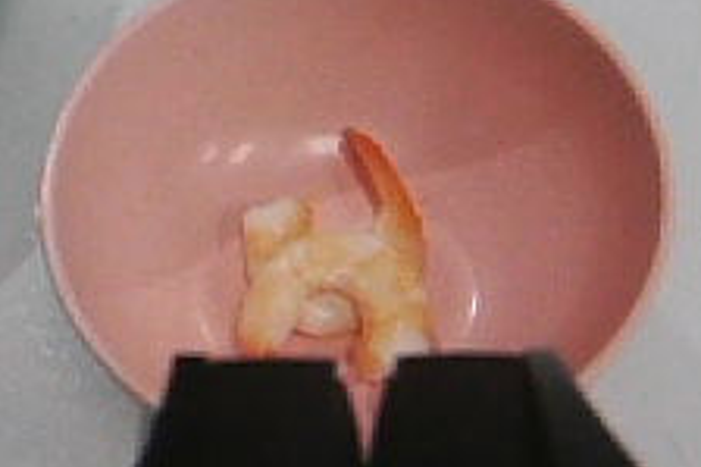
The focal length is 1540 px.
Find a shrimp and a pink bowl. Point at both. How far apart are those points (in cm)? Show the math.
Shrimp: pixel (317, 280), depth: about 36.0 cm
Pink bowl: pixel (517, 123), depth: about 37.7 cm
Gap across the image: about 6.1 cm
Depth gap = 37.7 - 36.0 = 1.7 cm
Total distance = sqrt(gap across the image^2 + depth gap^2) = sqrt(6.1^2 + 1.7^2) = 6.3 cm
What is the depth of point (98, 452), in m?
0.357
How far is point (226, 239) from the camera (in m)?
0.374
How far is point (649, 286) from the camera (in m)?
0.313
